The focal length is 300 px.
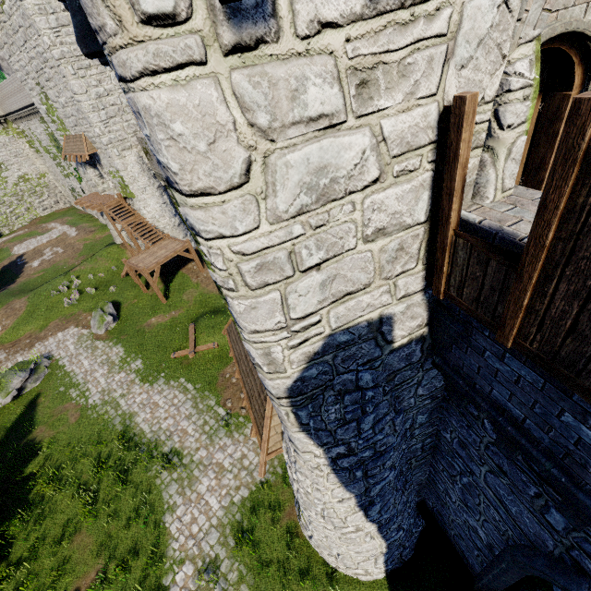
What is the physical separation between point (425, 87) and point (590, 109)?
1257 mm

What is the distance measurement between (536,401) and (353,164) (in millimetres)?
3313

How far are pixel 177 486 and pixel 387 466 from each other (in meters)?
10.3

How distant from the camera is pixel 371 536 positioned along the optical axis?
772 cm

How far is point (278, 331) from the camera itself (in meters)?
3.48

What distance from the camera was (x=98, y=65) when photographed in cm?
1981

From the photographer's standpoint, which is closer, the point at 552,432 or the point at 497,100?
the point at 497,100

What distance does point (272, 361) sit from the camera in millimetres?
3812

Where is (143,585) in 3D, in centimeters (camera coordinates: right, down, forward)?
(-521, 997, 1014)

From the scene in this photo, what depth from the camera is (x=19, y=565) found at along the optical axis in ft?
37.3

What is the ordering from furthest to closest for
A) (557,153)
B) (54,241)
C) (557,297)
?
(54,241) > (557,297) > (557,153)

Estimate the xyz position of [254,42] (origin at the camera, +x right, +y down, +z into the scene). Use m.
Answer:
(-0.28, -1.70, 1.98)

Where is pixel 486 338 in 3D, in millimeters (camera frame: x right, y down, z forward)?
(2386, 537, 3697)

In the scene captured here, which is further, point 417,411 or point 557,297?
point 417,411

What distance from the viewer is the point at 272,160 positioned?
243 centimetres

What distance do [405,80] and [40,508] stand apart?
19437 mm

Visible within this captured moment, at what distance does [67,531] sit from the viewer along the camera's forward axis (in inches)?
471

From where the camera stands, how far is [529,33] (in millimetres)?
2613

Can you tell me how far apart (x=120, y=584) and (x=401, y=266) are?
14423mm

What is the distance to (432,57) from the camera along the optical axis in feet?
8.10

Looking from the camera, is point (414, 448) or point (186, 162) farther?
point (414, 448)

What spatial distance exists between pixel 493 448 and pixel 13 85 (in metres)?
49.8

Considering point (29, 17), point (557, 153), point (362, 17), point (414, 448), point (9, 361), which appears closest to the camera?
point (557, 153)
